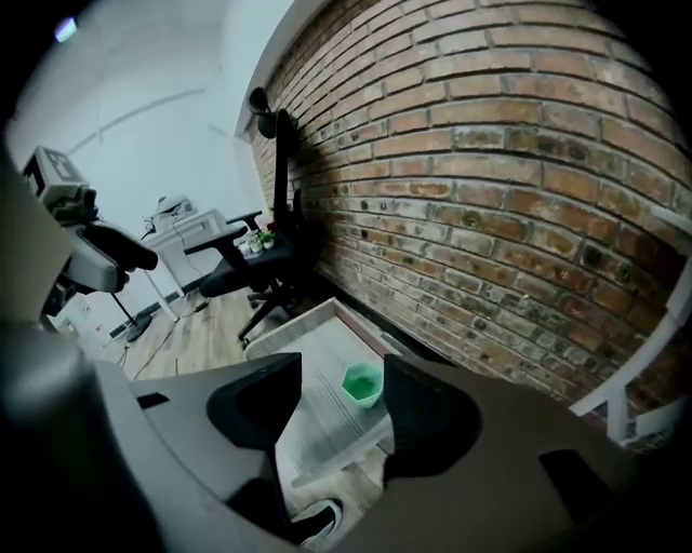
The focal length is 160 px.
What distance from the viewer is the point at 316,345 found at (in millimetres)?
425

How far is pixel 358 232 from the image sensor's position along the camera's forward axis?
2.207 feet

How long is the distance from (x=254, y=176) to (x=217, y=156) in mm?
472

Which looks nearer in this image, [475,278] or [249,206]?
[475,278]

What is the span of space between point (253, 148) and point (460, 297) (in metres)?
2.052

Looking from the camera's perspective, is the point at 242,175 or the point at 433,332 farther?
the point at 242,175

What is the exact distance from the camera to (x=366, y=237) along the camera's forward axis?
0.648 meters

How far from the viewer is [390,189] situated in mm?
459

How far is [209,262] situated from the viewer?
1.589 metres

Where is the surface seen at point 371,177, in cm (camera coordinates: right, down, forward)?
(9.0, -32.6, 49.2)

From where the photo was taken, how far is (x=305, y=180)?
0.813 metres

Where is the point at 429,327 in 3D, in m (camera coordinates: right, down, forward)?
(0.332, 0.202, 0.580)

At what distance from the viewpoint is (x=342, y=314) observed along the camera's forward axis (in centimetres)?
46.8

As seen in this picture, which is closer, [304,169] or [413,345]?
[413,345]

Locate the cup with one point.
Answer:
(363,382)

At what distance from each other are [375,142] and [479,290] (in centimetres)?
52.1

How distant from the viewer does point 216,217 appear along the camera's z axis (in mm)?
1151

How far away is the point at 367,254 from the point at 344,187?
0.292m
